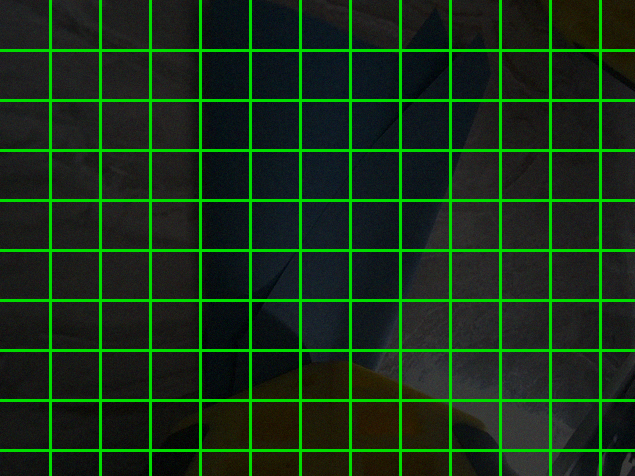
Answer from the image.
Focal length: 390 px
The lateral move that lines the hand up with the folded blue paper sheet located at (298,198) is 0.6 centimeters left.
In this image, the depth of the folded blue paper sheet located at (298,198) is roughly 7.7 centimeters.
